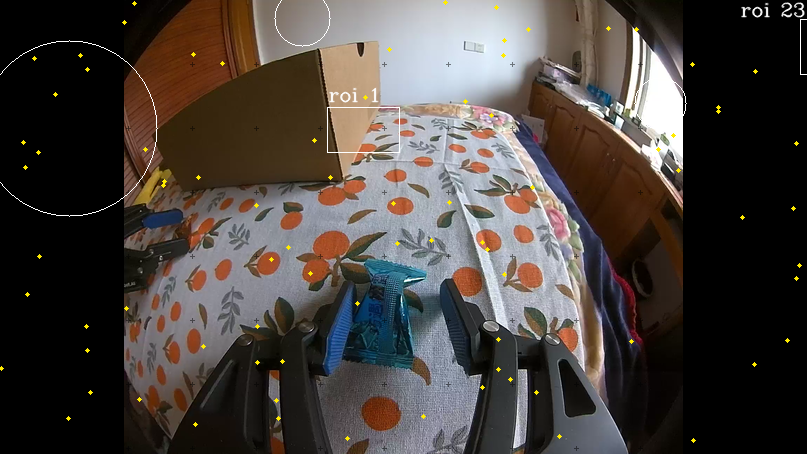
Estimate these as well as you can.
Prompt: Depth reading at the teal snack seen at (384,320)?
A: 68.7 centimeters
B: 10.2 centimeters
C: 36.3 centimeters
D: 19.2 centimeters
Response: B

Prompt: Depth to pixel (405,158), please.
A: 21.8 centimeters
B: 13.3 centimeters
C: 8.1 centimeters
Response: A

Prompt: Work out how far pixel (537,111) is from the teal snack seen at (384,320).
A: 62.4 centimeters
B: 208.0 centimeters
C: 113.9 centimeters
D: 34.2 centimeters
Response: B

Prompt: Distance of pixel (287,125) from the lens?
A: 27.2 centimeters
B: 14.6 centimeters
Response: B

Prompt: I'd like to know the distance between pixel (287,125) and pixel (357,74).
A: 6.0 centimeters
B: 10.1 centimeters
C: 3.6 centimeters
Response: B

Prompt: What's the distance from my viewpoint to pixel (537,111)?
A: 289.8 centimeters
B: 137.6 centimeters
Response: B

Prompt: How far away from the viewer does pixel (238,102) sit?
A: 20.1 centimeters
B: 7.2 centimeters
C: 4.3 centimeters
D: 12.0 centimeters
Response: D

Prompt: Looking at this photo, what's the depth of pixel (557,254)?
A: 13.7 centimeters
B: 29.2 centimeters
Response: A

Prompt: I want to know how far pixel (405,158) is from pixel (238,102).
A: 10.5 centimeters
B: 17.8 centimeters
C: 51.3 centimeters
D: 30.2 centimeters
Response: B

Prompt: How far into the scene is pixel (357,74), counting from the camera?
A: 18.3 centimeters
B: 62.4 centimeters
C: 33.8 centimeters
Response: A

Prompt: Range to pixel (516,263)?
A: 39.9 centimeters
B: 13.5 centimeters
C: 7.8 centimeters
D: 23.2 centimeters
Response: B

